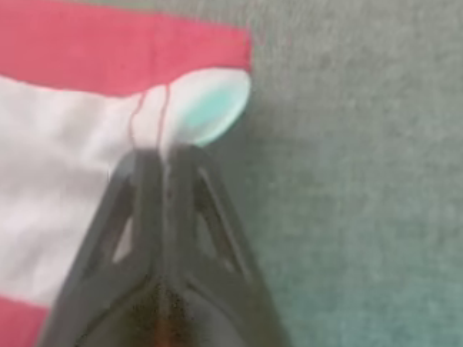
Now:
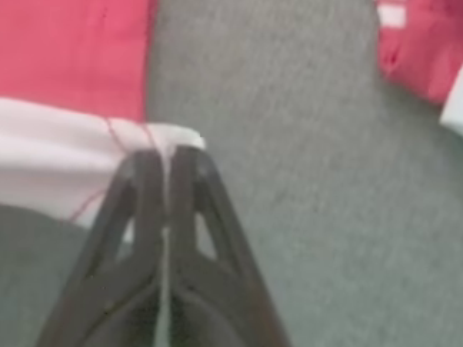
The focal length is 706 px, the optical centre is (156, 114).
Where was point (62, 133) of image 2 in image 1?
moved
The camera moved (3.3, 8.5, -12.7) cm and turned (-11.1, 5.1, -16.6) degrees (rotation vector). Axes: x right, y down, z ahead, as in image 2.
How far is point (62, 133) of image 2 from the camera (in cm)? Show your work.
In image 1: it moved, so can't triangulate
Depth by eye: about 12.3 cm
